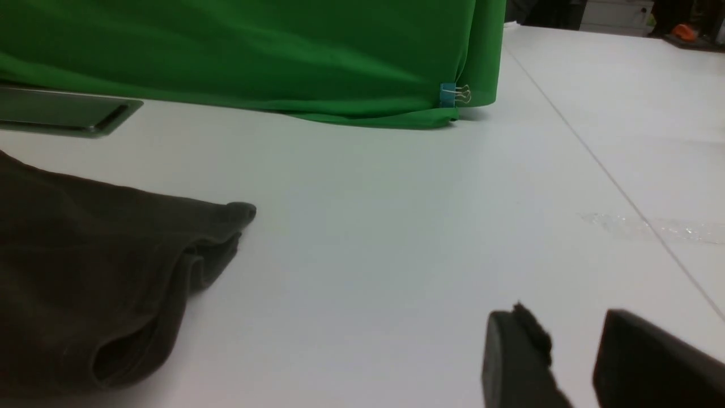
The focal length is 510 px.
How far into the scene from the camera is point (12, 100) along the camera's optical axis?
0.625 m

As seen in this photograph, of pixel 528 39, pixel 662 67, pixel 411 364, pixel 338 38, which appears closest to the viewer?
pixel 411 364

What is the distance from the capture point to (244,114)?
0.655 meters

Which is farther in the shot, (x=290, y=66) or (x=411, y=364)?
(x=290, y=66)

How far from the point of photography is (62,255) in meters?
0.331

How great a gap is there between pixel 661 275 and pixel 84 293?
0.433m

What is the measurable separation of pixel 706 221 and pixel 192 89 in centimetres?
61.3

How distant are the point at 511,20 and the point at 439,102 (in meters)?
0.739

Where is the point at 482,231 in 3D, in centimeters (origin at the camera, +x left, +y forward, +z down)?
(-9.9, 46.8, 1.6)

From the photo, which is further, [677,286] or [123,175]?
[123,175]

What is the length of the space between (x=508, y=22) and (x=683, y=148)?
2.227ft

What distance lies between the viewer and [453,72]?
654mm

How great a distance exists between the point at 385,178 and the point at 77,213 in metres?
0.282

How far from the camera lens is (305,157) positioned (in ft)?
1.860

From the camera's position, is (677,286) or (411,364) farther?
(677,286)

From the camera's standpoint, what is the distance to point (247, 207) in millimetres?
453

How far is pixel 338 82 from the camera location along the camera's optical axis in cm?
65.3

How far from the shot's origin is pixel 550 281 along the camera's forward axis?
41.4 centimetres

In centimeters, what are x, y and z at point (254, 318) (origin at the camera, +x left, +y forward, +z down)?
(8.1, 35.1, 7.2)

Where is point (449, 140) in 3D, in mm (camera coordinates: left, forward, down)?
(-94, 637, -90)

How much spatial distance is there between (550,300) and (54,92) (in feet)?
2.108

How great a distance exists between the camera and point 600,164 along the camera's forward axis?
2.027 feet

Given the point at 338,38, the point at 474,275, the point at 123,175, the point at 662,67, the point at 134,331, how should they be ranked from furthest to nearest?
the point at 662,67, the point at 338,38, the point at 123,175, the point at 474,275, the point at 134,331
